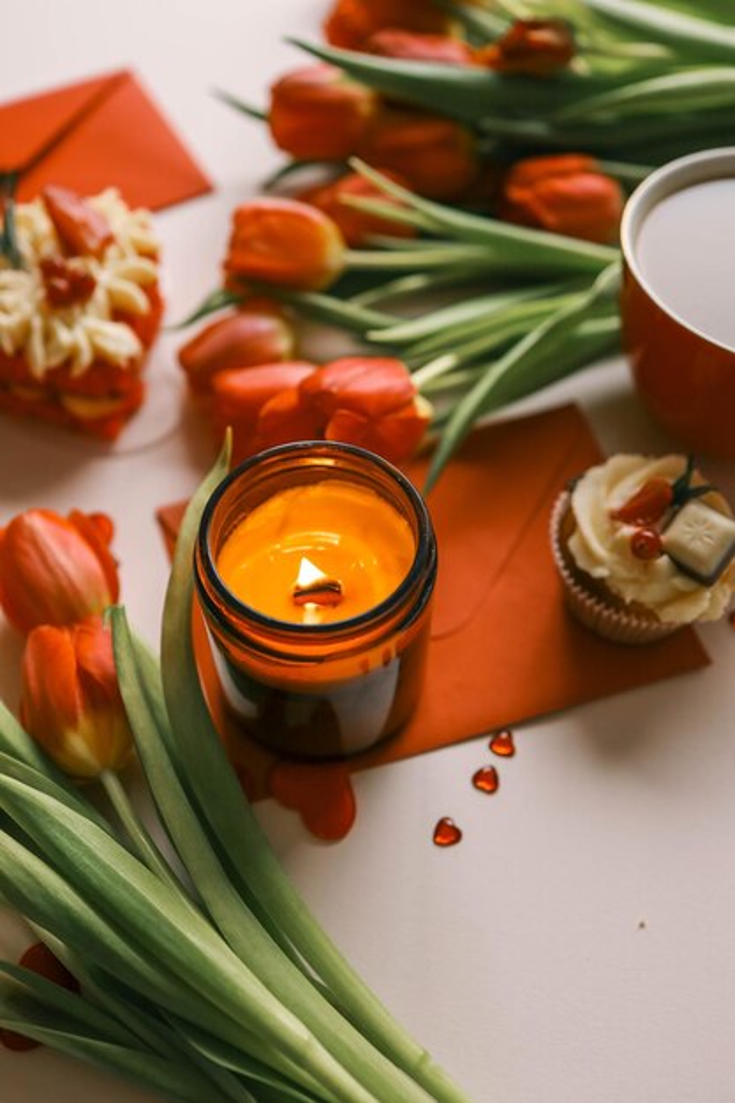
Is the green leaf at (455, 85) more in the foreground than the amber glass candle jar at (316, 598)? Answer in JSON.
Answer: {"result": false}
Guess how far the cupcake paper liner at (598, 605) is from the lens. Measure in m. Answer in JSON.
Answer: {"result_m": 0.642}
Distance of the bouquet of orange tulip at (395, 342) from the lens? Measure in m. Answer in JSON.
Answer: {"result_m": 0.707}
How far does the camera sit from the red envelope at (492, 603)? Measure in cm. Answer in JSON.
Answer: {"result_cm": 66.6}
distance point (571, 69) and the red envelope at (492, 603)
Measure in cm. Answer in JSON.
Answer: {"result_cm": 22.2}
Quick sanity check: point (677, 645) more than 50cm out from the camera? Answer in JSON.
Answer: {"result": true}
